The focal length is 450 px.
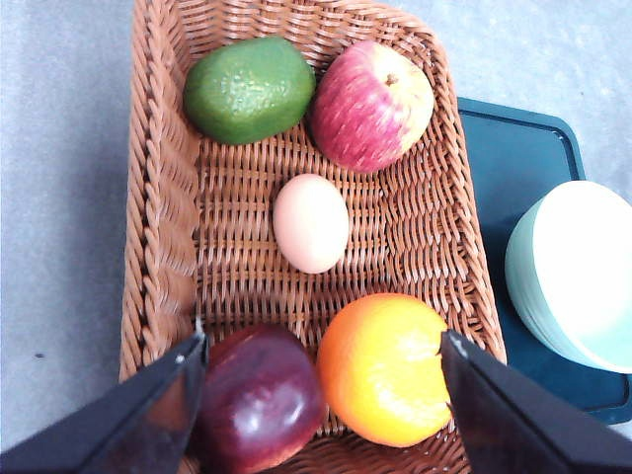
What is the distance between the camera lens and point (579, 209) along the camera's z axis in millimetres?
363

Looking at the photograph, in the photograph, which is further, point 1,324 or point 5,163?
point 5,163

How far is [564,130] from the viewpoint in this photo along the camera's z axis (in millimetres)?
438

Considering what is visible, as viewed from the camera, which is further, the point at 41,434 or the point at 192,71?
the point at 192,71

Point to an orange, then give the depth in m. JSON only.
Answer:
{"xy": [382, 368], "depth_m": 0.220}

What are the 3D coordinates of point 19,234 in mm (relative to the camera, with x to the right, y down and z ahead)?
(-160, -1, 233)

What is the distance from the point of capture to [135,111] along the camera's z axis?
212 millimetres

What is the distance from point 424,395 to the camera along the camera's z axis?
0.222 metres

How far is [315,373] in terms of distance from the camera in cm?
20.8

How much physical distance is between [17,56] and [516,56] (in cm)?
42.6

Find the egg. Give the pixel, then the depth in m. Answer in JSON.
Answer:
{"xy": [311, 223], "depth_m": 0.250}

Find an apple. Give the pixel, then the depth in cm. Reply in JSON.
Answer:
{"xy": [372, 105], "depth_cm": 25.3}

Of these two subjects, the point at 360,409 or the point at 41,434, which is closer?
the point at 41,434

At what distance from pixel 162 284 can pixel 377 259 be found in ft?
0.500

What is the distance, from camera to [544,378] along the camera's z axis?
352mm

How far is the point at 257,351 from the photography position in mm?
199

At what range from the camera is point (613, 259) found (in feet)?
1.255

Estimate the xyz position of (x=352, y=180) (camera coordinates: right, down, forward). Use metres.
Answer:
(0.016, -0.040, 0.316)

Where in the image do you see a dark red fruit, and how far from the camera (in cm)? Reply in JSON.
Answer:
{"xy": [259, 398], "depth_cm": 18.9}

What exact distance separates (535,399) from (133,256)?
163 millimetres

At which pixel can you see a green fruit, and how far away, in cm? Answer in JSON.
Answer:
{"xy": [249, 89], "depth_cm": 24.0}

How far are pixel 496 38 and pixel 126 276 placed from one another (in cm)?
42.3
